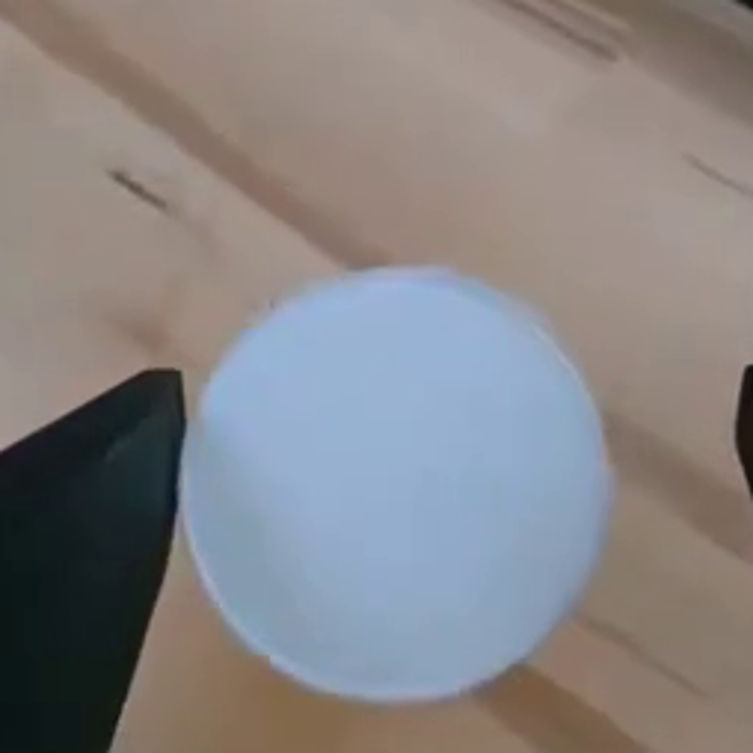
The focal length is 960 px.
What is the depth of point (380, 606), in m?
0.096
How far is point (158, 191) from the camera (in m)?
0.187
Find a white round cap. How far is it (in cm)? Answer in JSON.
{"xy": [395, 472], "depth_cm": 10.1}
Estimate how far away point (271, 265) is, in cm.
18.0
